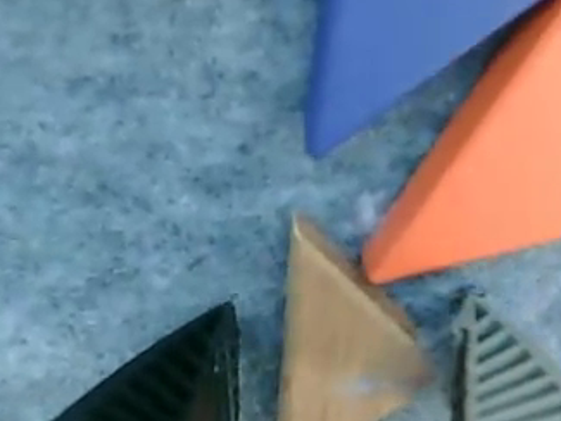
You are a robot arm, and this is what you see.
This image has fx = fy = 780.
Q: How far into the scene is the tan triangle @ (339, 349), counting from the camera? (Unit: centimetres)
A: Roughly 11.3 cm.
Q: How far into the scene is the spot at (92, 254), counting from the camera? (Unit: centimetres)
A: Roughly 11.1 cm.
Q: How far into the scene is the spot at (472, 168), counting from the camera? (Unit: centimetres)
A: Roughly 9.5 cm.
Q: How far into the scene is the spot at (422, 226), counting from the camera? (Unit: centimetres)
A: Roughly 9.9 cm.
Q: How far into the scene is the spot at (492, 71), counting from the camera? (Unit: centimetres)
A: Roughly 9.4 cm.
Q: How far into the scene is the spot at (444, 354), counting from the camera? (Unit: centimetres)
A: Roughly 12.1 cm.
Q: What's the z-distance of the spot at (548, 347) from the camera? (Unit: centimetres)
A: Roughly 12.1 cm.
